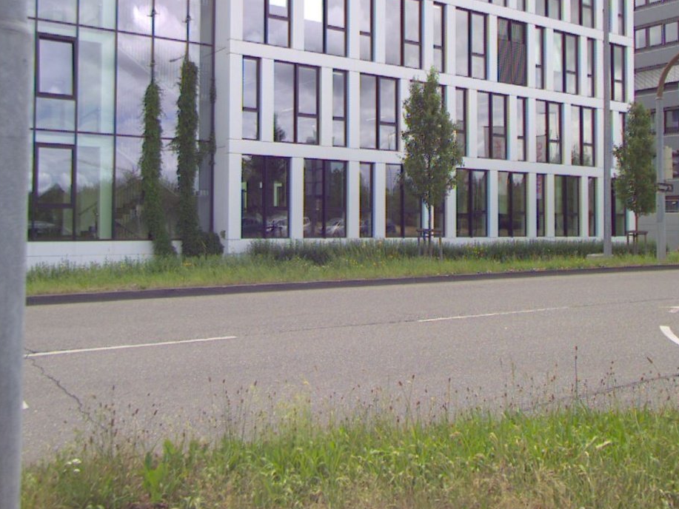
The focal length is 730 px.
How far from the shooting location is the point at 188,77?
85.1 ft

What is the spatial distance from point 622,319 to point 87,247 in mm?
18999

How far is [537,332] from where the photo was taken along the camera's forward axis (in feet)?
29.4

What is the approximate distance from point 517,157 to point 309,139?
12.0 metres

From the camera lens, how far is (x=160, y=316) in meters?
9.34

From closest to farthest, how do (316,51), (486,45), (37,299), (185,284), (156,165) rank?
1. (37,299)
2. (185,284)
3. (156,165)
4. (316,51)
5. (486,45)

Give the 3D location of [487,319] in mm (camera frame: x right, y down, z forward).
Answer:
(1918, 805, 9673)

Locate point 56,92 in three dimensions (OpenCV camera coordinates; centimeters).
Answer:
(-943, -520, 2356)

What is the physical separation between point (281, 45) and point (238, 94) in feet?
8.78

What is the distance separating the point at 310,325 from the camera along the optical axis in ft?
29.3

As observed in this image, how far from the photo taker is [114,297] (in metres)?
10.9

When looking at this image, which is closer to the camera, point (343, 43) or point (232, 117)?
point (232, 117)

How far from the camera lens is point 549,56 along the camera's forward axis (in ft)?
119

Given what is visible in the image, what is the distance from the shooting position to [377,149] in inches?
1182

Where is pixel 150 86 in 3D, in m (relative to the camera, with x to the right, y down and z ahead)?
(-6.72, -5.73, 25.30)

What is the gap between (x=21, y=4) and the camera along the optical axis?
1837 mm

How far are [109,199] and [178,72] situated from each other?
17.3 ft

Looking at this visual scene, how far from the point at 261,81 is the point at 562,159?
1764 centimetres

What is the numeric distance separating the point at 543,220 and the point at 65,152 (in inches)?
890

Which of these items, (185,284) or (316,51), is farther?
(316,51)

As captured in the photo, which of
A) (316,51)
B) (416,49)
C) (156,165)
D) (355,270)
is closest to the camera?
(355,270)

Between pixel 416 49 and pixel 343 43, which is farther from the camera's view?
pixel 416 49

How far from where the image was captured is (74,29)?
2387 cm
